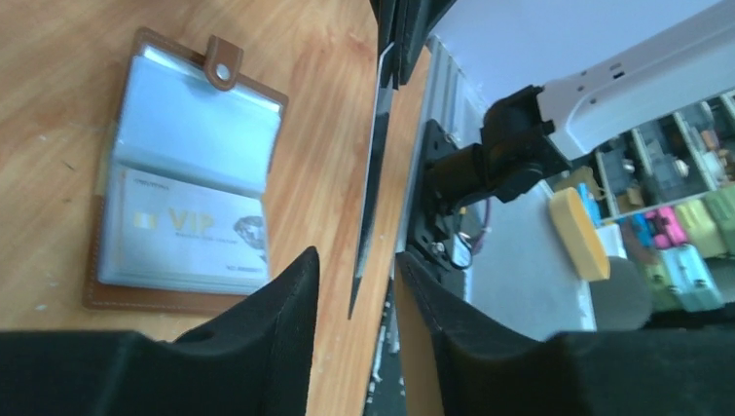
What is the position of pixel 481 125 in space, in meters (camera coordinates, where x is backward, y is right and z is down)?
(-0.695, 0.187, -0.137)

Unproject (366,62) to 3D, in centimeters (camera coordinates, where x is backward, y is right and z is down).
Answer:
(-47.4, -0.2, -16.4)

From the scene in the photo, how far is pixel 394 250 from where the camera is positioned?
0.399 meters

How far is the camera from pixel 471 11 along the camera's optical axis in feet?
2.130

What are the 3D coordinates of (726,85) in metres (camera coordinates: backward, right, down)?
(-0.313, 0.267, -0.091)

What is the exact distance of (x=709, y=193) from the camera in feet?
11.800

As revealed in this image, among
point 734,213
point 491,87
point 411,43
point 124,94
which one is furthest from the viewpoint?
point 734,213

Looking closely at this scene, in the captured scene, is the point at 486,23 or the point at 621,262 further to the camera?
the point at 621,262

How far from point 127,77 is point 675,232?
4.397 m

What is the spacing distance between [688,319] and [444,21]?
13.510ft

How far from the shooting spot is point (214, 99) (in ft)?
0.833

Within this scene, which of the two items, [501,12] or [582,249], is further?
[582,249]

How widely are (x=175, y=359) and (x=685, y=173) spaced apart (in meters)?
4.764

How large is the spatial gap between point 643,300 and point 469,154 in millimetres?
1323

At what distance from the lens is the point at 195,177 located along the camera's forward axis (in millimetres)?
246

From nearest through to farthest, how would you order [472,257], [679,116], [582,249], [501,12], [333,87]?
[333,87]
[472,257]
[501,12]
[582,249]
[679,116]

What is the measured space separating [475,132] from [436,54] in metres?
0.137

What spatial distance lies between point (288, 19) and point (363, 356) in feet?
1.001

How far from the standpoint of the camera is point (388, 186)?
0.426 metres

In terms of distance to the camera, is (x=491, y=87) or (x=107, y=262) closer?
(x=107, y=262)

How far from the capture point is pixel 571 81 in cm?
37.9

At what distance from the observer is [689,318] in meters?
3.596

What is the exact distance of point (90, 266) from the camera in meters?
0.200
